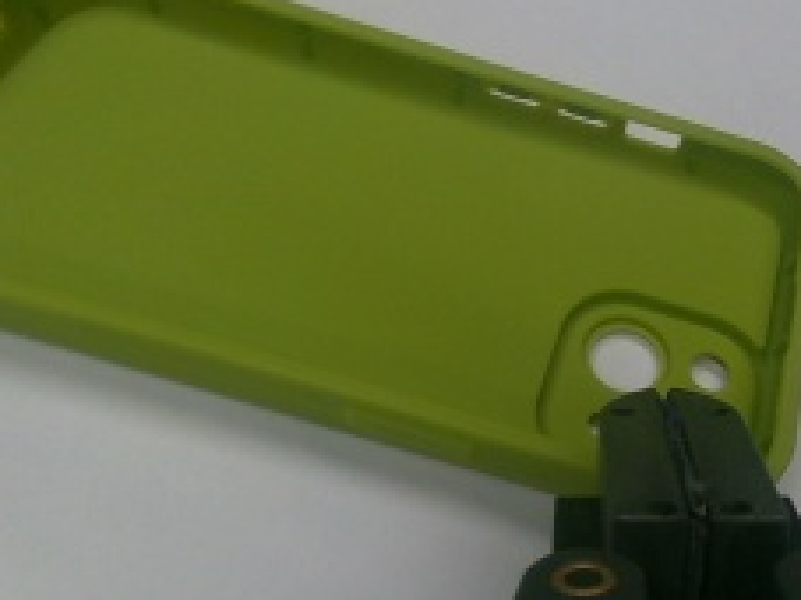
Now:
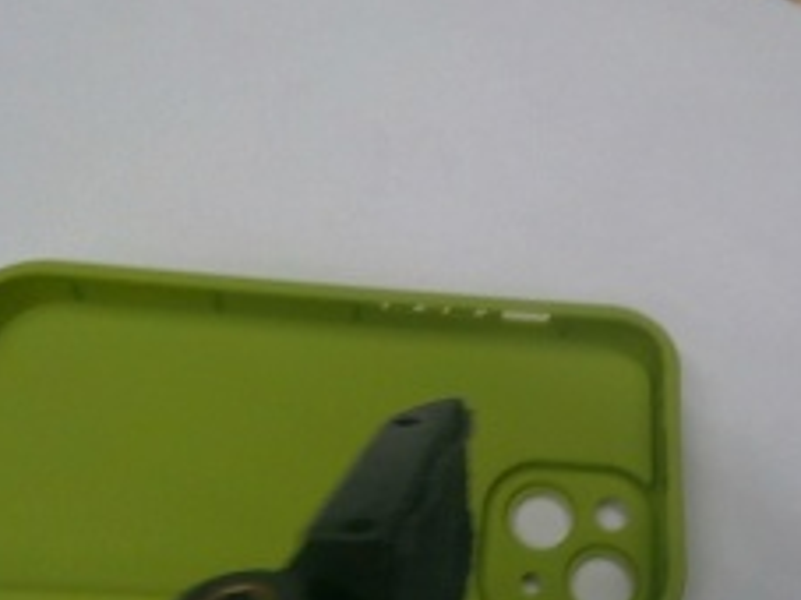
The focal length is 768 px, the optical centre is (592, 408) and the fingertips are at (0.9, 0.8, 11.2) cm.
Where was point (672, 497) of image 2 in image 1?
[788, 371]
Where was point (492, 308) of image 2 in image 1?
[615, 117]
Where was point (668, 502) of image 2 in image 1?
[783, 376]
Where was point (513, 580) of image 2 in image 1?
[579, 417]
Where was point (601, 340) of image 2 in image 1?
[733, 184]
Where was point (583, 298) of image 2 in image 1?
[723, 127]
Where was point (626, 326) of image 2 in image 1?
[772, 172]
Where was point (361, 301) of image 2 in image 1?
[468, 76]
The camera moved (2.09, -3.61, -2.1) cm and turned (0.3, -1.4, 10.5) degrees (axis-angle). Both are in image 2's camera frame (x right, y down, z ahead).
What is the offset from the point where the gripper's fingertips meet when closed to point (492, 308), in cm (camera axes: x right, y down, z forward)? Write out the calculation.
Match in image 1: (615, 117)
Lens distortion: small
With the camera's turn undone = (615, 117) rotated by (-0.3, 1.4, -10.5) degrees = (581, 120)
Disparity in y = 120 − 308 = -188 px
Pixels from centre = 120 − 408 = -288 px
Depth = (focal length × move down − pixels from centre × move ahead) ÷ disparity = (768 × (-3.61) − (-288) × (-2.1)) ÷ (-188) = (-2772.48 − 604.8) ÷ (-188) = -3377.28 ÷ (-188) = 18.0 cm
Right of the camera = (x − centre x) × depth ÷ focal length = (492 − 592) × 18.0 ÷ 768 = -2.3 cm
Down from the camera = (y − centre y) × depth ÷ focal length = (308 − 408) × 18.0 ÷ 768 = -2.3 cm
Offset = (right, down, depth) − fingertips = (-2.3, -2.3, 18.0) − (0.9, 0.8, 11.2) = (-3.2, -3.1, 6.8) cm
Would closing now pinch that exact spot? no
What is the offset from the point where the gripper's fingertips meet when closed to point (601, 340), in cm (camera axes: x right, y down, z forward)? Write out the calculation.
Match in image 1: (733, 184)
Lens distortion: small
With the camera's turn undone = (733, 184) rotated by (-0.3, 1.4, -10.5) degrees = (709, 164)
Disparity in y = 164 − 340 = -176 px
Pixels from centre = 164 − 408 = -244 px
Depth = (focal length × move down − pixels from centre × move ahead) ÷ disparity = (768 × (-3.61) − (-244) × (-2.1)) ÷ (-176) = (-2772.48 − 512.4) ÷ (-176) = -3284.88 ÷ (-176) = 18.7 cm
Right of the camera = (x − centre x) × depth ÷ focal length = (601 − 592) × 18.7 ÷ 768 = 0.2 cm
Down from the camera = (y − centre y) × depth ÷ focal length = (340 − 408) × 18.7 ÷ 768 = -1.7 cm
Offset = (right, down, depth) − fingertips = (0.2, -1.7, 18.7) − (0.9, 0.8, 11.2) = (-0.7, -2.5, 7.5) cm
Would closing now pinch that exact spot? no
